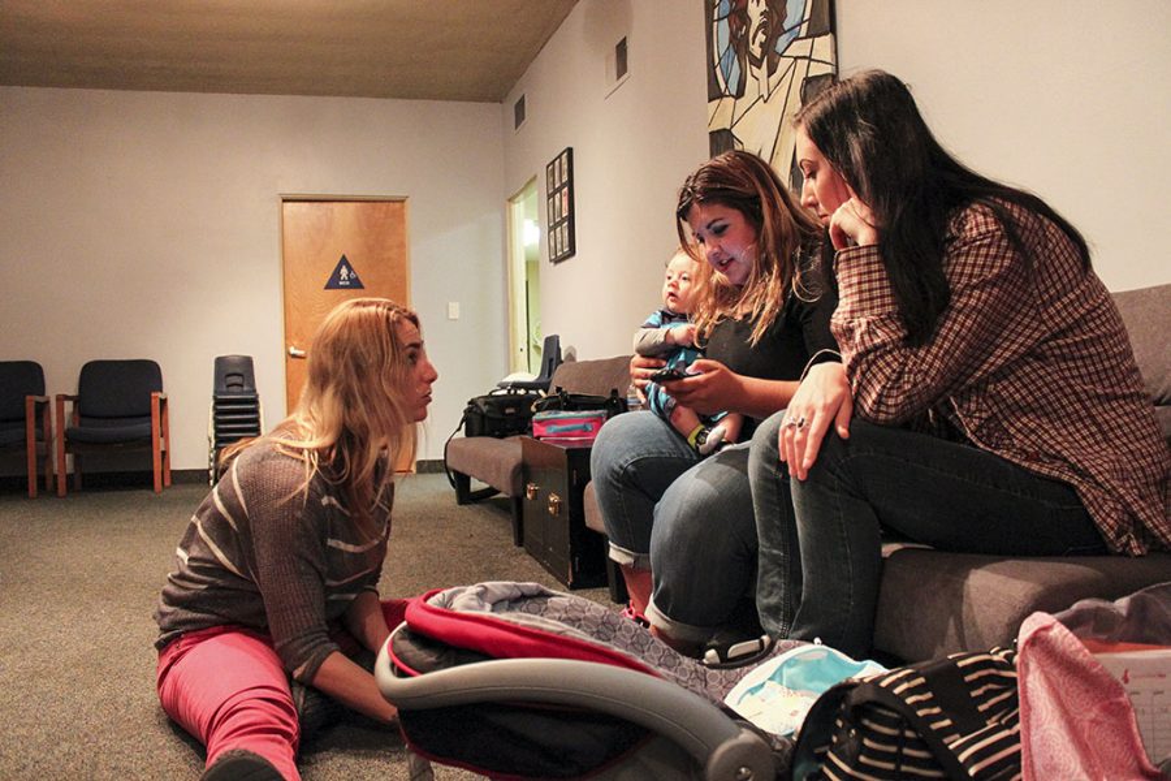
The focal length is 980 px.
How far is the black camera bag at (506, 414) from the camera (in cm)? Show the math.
Endpoints: (463, 414), (533, 414)
Real span: about 35.0 cm
Span in the image = 533 - 463 = 70 px
Distance = focal length * real span / span in the image = 980 * 35.0 / 70 = 490.0 cm
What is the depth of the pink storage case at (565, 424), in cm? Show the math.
Endpoints: (531, 420), (607, 419)
Real span: about 25.6 cm
Span in the image = sqrt((607 - 531)^2 + (420 - 419)^2) = 76 px
Distance = focal length * real span / span in the image = 980 * 25.6 / 76 = 330.1 cm
